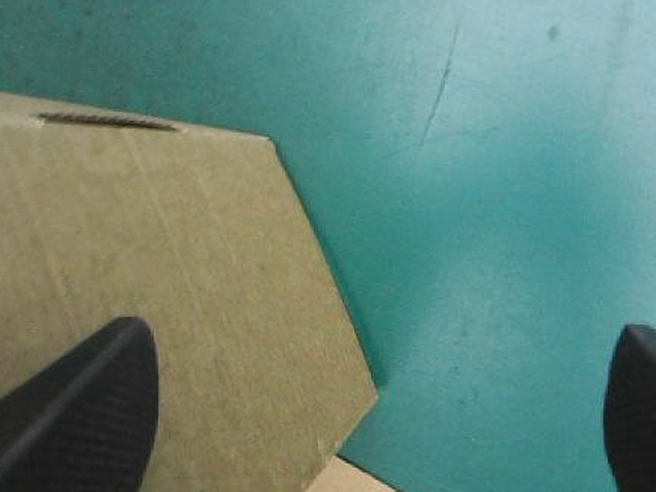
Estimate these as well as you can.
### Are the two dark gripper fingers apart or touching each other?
Spread apart

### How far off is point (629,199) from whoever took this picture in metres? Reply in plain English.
It's 0.239m away.

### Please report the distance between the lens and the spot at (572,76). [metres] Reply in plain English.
Around 0.237m.

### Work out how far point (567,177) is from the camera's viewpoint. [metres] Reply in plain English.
About 0.244m from the camera.

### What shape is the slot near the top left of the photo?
It is a long, narrow slit with tapered ends.

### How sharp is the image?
Slightly soft and grainy

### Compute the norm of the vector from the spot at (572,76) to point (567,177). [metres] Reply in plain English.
Estimated: 0.033m.

